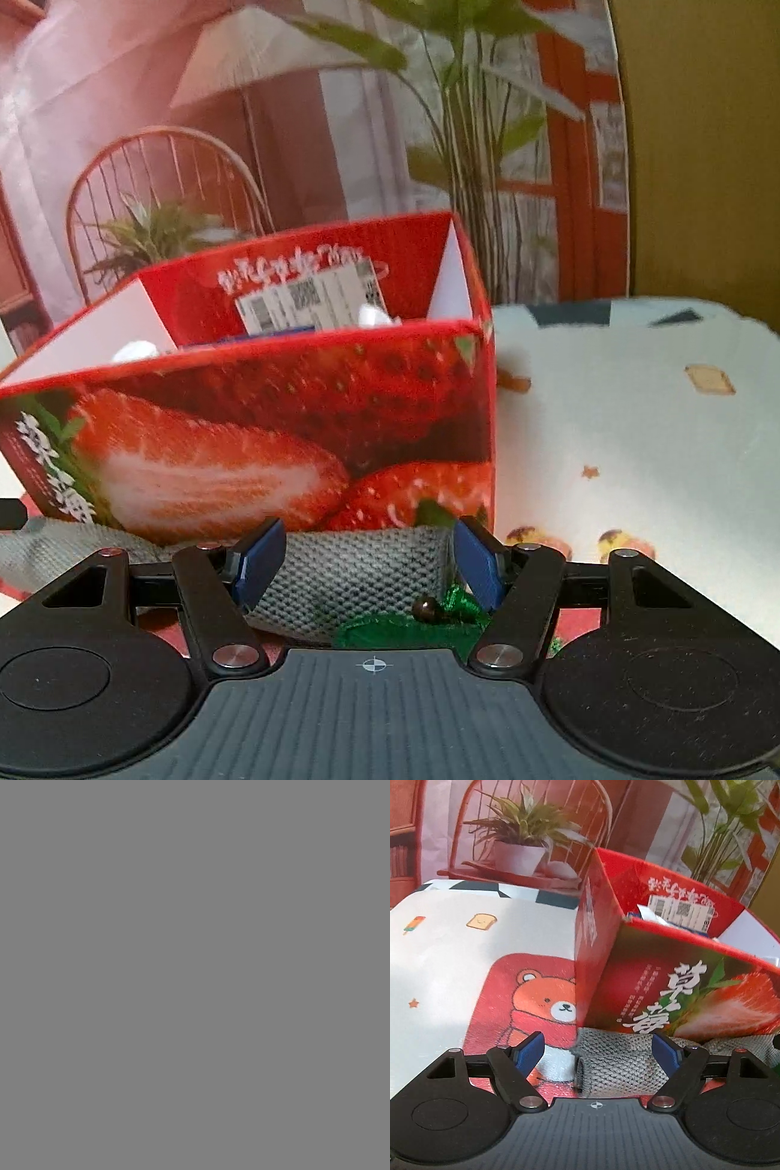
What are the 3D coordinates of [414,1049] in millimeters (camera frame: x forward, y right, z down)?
(146, -151, 63)

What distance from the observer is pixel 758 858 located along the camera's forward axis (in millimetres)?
456

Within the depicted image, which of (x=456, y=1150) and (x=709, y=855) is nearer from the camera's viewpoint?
(x=456, y=1150)

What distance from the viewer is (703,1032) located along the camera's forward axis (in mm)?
200

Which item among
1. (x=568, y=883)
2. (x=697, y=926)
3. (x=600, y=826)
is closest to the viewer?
(x=697, y=926)

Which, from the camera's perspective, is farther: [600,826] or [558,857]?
[558,857]

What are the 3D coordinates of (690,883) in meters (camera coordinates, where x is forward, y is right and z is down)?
(0.311, 0.166, -0.148)

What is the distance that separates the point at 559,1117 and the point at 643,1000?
12.3 cm

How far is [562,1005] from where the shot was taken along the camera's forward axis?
8.96 inches

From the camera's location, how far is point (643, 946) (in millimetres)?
130

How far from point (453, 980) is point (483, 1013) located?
58 millimetres

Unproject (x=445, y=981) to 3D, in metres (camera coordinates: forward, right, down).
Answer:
(0.209, -0.150, 0.006)

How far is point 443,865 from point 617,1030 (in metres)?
0.65

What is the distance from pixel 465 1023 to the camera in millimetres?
182

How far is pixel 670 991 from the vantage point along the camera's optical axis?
157mm

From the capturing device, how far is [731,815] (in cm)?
38.8

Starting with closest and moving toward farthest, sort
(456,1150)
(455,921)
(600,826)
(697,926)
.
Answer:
(456,1150) < (455,921) < (697,926) < (600,826)

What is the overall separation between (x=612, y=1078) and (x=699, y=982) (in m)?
0.09

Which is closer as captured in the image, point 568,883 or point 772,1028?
point 772,1028

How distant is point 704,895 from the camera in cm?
32.2

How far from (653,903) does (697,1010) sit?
0.21m

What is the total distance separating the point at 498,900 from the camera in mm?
363

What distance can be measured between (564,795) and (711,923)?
1.419 ft
